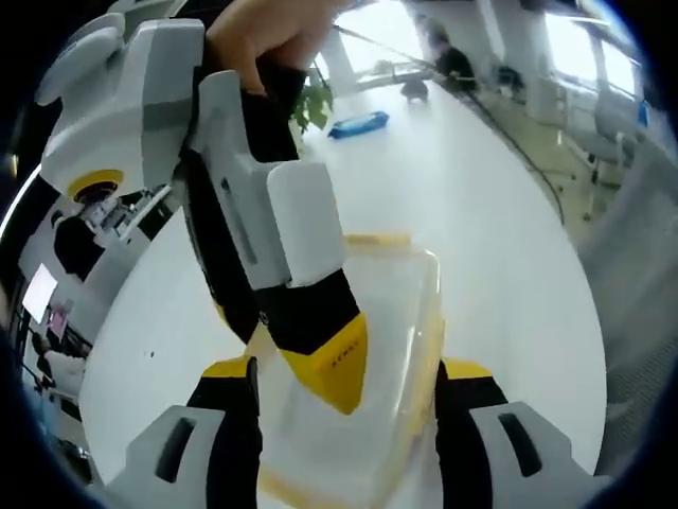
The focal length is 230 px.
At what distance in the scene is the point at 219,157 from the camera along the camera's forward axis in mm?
49

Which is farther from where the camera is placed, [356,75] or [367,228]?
[356,75]

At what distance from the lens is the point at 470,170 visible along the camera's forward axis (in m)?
0.30

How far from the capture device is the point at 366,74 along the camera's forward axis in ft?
9.44

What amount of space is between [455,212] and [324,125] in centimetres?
51.3

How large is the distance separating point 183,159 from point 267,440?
0.22 meters

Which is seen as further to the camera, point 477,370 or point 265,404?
point 265,404

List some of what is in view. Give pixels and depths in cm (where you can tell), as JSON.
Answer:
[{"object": "yellow latch", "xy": [376, 242]}, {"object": "white bench", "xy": [477, 192], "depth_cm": 26.5}]

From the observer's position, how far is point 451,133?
419mm

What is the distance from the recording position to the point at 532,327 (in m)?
0.14

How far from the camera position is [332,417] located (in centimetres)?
14.7

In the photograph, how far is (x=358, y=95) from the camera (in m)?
1.17

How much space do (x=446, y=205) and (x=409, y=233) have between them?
0.232 ft

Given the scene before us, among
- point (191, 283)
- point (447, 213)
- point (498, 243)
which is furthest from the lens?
point (191, 283)

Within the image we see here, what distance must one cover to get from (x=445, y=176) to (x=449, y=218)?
0.10 metres

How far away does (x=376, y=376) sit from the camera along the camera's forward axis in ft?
0.53

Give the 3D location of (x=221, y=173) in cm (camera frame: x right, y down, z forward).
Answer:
(-3.3, -2.2, 5.1)

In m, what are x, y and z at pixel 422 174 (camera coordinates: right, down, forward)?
(0.123, -0.130, 0.331)
